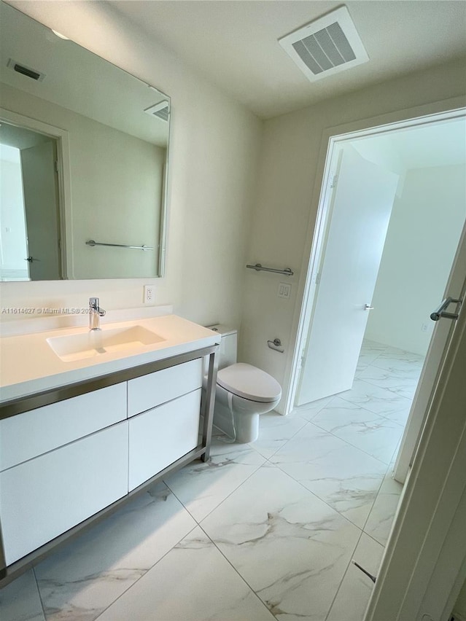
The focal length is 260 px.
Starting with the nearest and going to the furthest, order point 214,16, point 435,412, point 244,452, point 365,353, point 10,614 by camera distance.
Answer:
point 435,412
point 10,614
point 214,16
point 244,452
point 365,353

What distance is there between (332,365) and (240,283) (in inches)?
44.5

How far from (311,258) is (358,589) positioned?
1.74 metres

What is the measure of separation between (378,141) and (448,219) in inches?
78.3

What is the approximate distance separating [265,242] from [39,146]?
4.88 feet

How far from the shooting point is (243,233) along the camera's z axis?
7.01 feet

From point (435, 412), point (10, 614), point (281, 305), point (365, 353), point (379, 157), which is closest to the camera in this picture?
point (435, 412)

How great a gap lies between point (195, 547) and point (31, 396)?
99 centimetres

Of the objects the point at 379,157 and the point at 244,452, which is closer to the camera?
the point at 244,452

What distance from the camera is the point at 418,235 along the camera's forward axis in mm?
3716

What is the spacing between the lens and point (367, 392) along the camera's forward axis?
2696 millimetres

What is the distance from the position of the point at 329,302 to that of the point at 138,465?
1.74 meters

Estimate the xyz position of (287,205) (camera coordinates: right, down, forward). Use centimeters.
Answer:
(41, -79, 196)

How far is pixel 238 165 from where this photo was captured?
1.93m

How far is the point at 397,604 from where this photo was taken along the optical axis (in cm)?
69

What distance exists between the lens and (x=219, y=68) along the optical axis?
4.89 feet

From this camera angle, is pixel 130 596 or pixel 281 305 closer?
pixel 130 596

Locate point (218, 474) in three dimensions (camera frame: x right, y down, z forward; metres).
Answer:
(-0.09, 0.99, 1.57)

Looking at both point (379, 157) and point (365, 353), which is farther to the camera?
point (365, 353)

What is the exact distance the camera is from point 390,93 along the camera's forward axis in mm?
1467

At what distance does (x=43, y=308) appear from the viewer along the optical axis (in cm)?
126

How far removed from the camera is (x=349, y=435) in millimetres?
2019

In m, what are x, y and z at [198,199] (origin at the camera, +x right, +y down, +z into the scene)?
(-0.23, -0.75, 1.76)
